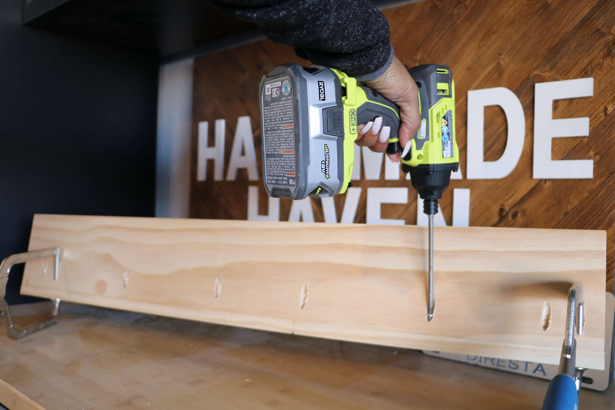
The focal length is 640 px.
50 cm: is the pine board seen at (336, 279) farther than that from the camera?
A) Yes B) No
A) Yes
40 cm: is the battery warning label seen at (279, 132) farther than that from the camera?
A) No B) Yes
B) Yes
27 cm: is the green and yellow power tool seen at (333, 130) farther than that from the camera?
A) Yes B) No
A) Yes
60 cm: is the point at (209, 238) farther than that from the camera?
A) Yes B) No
A) Yes
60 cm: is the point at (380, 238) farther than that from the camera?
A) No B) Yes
B) Yes
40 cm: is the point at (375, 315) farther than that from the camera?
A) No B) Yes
B) Yes
